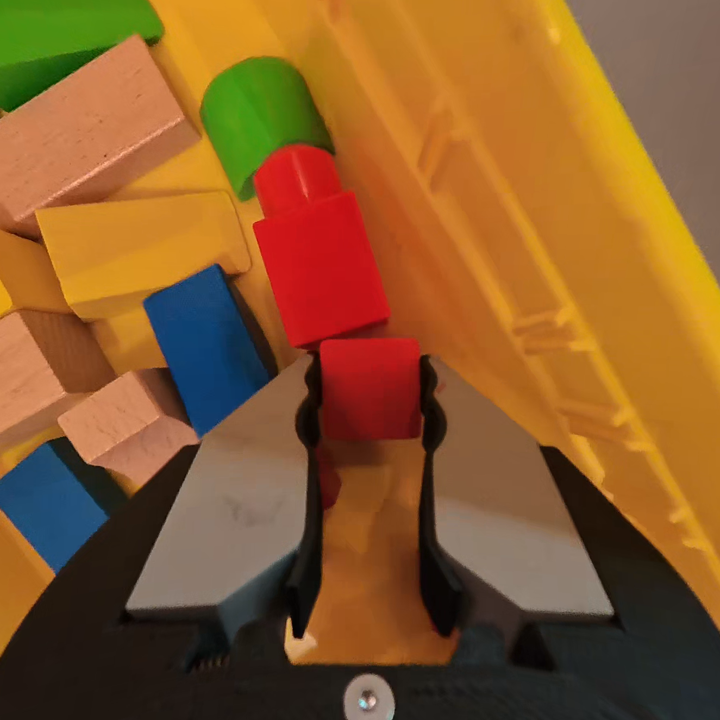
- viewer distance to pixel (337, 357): 12.7 centimetres
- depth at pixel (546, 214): 7.9 centimetres
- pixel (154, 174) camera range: 16.5 centimetres
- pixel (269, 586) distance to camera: 6.6 centimetres
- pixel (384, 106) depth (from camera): 11.2 centimetres
